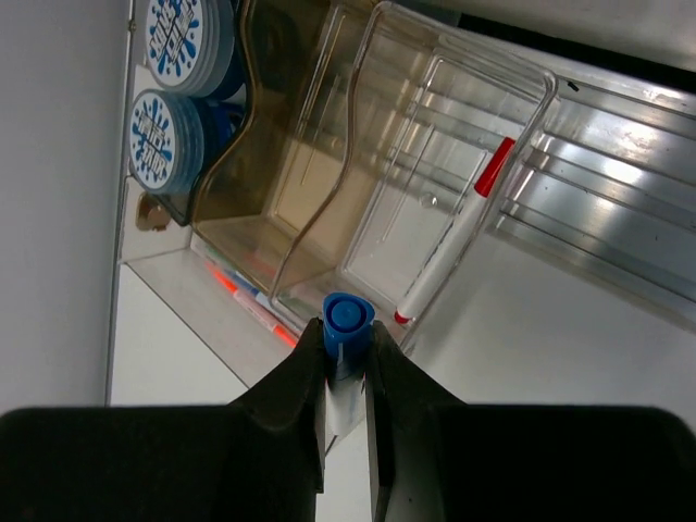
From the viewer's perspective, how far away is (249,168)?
0.935ft

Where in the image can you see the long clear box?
(378,207)

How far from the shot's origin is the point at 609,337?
0.698 ft

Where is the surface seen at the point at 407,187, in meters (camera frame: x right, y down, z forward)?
(0.031, -0.047, 0.259)

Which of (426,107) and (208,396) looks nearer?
(426,107)

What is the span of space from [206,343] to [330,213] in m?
0.13

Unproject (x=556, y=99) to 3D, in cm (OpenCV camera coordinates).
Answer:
(10.4, -8.7, 22.0)

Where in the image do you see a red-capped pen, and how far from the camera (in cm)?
(455,236), 23.4 cm

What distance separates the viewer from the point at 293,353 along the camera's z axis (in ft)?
0.36

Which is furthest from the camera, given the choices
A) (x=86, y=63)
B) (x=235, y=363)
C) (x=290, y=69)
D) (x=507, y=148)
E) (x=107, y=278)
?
(x=107, y=278)

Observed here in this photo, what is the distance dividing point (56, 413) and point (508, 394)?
0.25 meters

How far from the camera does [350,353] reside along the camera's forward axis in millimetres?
115

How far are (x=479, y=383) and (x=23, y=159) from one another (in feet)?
1.50

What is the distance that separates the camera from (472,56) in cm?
21.9

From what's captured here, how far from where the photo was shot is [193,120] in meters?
0.26

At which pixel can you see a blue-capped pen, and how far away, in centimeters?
(348, 318), 11.1 centimeters

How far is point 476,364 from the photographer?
256mm

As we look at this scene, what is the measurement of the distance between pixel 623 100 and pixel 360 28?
0.15 meters

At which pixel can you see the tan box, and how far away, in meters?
(285, 181), 0.307 meters

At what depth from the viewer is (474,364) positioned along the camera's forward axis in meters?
0.26
